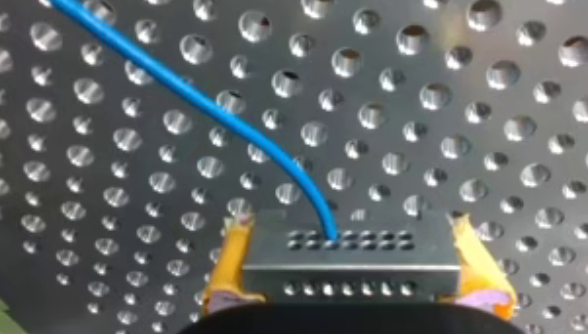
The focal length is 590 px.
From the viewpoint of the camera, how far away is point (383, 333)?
0.078 m

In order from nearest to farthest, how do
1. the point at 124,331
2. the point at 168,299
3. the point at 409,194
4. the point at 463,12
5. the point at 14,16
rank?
the point at 463,12
the point at 14,16
the point at 409,194
the point at 168,299
the point at 124,331

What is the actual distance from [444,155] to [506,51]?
0.131 feet

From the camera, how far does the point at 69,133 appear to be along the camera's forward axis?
8.01 inches

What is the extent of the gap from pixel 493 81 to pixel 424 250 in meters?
0.083

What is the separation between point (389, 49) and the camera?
0.544 feet

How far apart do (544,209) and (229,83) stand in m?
0.114

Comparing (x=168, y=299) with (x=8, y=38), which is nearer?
(x=8, y=38)

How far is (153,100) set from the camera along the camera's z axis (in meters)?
0.190

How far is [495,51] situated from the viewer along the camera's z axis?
0.529 feet

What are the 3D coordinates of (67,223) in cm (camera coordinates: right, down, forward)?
(-8.6, 2.2, 23.2)

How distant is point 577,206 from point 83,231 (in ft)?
0.594

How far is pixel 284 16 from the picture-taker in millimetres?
165

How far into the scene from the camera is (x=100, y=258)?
24.3 cm

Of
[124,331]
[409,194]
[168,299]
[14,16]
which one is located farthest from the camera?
[124,331]

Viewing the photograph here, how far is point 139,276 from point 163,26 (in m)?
0.119

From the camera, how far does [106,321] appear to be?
0.270m

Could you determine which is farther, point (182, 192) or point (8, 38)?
point (182, 192)

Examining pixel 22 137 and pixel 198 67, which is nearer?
pixel 198 67

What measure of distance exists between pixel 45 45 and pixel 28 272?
4.44 inches

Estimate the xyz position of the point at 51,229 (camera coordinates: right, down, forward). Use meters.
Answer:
(-0.093, 0.024, 0.235)

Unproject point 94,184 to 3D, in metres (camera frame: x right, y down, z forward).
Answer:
(-0.071, 0.006, 0.217)

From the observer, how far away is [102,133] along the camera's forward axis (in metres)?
0.201
